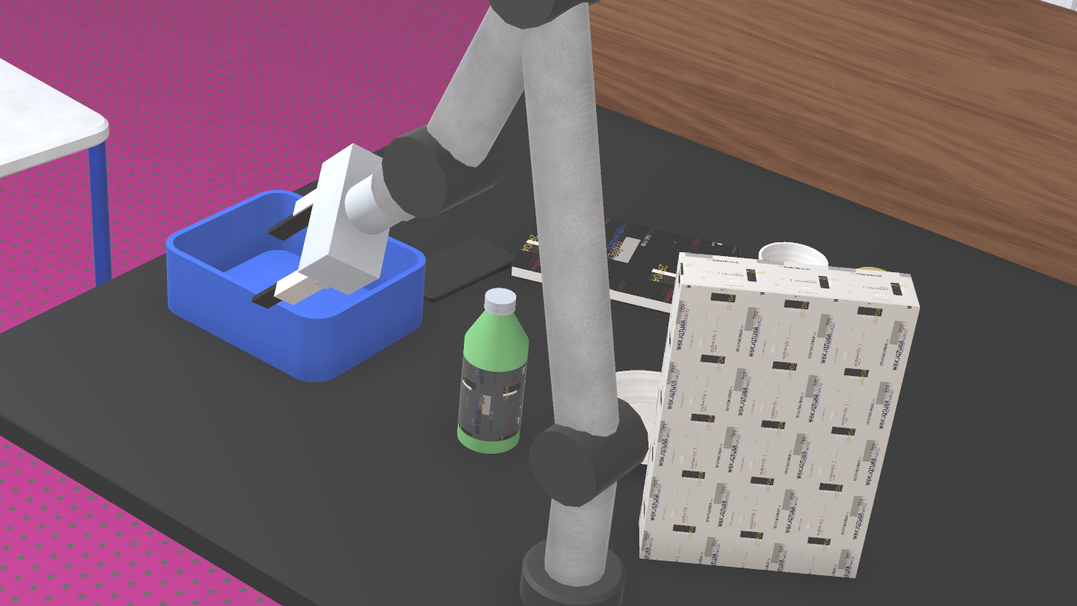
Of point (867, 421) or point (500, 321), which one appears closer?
point (867, 421)

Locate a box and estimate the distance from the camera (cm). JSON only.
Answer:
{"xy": [774, 413], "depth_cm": 150.3}

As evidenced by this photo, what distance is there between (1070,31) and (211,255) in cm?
101.7

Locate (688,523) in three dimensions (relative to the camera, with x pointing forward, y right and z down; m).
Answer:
(1.570, 0.136, 0.201)

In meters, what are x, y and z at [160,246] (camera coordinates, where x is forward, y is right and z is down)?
(3.273, -0.718, -0.107)

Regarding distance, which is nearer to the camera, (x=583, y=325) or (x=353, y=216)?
(x=583, y=325)

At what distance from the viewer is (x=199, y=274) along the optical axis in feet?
5.99

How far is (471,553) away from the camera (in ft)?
5.18

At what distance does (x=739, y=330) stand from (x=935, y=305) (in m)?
0.65

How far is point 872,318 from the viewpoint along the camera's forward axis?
1.45 m

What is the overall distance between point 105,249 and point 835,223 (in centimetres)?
122.4

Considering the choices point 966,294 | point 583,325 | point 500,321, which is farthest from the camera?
point 966,294

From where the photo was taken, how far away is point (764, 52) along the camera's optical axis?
224.4cm

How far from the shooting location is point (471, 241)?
6.748ft

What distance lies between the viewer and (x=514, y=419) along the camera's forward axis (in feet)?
5.59

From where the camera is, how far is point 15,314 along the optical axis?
3029 mm

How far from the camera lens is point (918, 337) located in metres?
1.97

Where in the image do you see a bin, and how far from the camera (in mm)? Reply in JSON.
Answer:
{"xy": [281, 324], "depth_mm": 1774}

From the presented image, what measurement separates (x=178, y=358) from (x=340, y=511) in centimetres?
30.3
